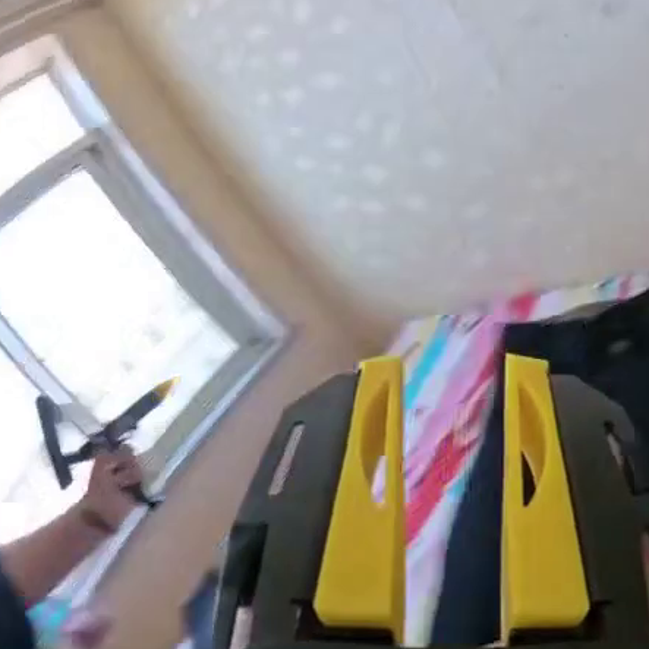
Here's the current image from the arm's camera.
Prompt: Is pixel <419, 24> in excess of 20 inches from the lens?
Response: Yes.

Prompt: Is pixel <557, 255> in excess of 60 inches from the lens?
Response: No.

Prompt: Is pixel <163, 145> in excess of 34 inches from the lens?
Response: Yes.

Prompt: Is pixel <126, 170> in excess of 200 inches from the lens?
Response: No.

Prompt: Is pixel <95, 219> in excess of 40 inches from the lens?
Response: Yes.

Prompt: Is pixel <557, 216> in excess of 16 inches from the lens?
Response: Yes.

